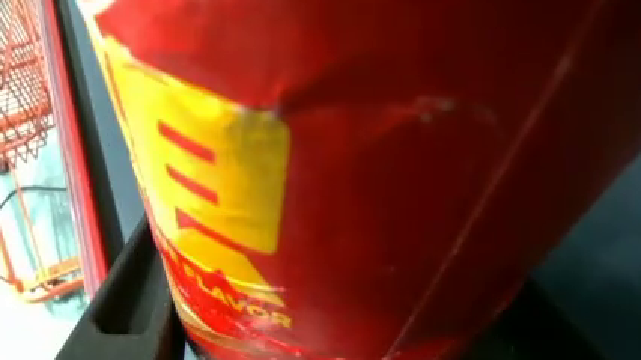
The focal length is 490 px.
What is the distance between the camera and the spot at pixel (259,305)? It's roughly 0.063 metres from the lens.
Estimate how far from the lens the spot at pixel (6,314) is. About 1.031 metres from the camera.
How far away does the spot at pixel (354,318) sit from the point where this was shot? It's roughly 0.063 metres from the lens.
Distance of the spot at pixel (57,329) from the lens? It's roughly 1.013 metres from the lens.
I need to know which is nearer the camera, the spot at pixel (118,228) or the spot at pixel (125,341). The spot at pixel (125,341), it seems.
distance from camera to the spot at pixel (14,223)? I'd estimate 1.165 metres.
How long would a straight line from the spot at pixel (14,223) to the spot at pixel (6,314) be? Around 0.244 metres.
Estimate the distance that separates the spot at pixel (354,318) and the spot at pixel (57,329). Just about 1.157 metres.
